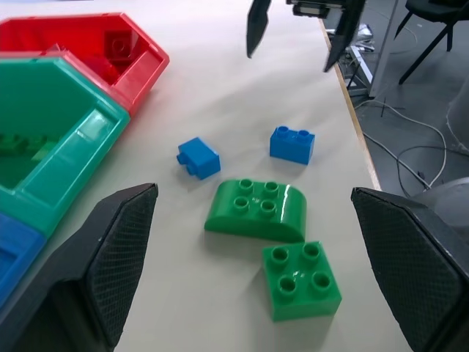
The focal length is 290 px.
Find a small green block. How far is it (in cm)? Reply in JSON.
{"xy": [300, 280], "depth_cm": 14.4}
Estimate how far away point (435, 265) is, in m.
0.063
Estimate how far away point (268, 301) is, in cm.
16.0
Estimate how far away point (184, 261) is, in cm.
18.2
